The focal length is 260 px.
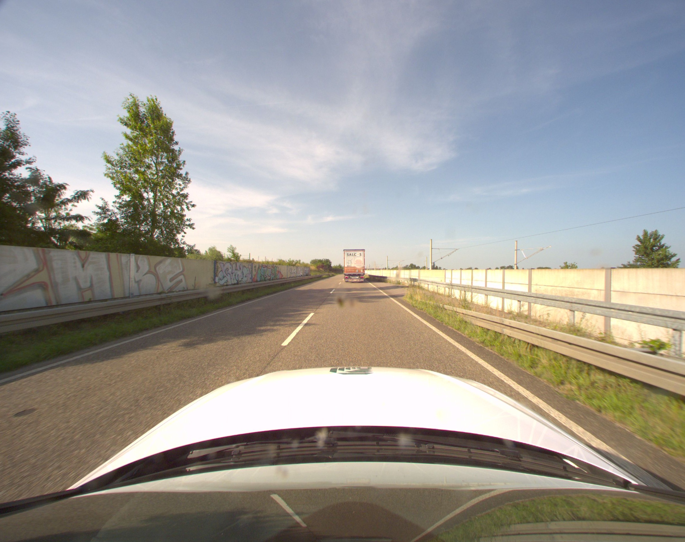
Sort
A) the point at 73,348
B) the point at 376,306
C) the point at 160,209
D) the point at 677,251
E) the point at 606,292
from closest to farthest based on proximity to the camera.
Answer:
1. the point at 73,348
2. the point at 376,306
3. the point at 606,292
4. the point at 160,209
5. the point at 677,251

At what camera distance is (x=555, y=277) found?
14.7 m

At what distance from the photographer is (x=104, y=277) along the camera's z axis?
8808 millimetres

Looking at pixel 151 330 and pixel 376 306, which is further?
pixel 376 306

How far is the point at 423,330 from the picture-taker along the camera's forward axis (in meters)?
6.33

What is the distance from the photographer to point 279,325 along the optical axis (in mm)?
7137

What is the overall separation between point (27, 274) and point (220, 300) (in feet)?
17.8

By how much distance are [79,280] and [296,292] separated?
10890mm

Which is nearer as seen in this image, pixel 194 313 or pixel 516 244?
pixel 194 313

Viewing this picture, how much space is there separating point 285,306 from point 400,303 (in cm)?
500

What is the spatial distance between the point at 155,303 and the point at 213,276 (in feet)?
27.1

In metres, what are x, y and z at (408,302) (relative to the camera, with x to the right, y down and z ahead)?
(2.74, 1.46, 11.57)

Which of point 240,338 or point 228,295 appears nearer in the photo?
point 240,338

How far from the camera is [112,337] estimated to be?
5751 mm

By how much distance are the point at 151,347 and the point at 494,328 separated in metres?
7.05

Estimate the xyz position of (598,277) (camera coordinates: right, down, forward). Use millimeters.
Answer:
(11930, 373, 12178)

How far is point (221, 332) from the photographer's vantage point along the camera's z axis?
6.41 metres

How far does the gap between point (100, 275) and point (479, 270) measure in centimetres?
2476

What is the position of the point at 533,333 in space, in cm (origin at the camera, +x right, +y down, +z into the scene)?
(311, 105, 428)

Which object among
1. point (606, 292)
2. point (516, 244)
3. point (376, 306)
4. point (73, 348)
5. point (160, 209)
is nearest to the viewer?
point (73, 348)

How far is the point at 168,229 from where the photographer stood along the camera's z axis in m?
15.6

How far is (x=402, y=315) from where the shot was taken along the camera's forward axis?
332 inches

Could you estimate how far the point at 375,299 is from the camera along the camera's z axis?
1275cm
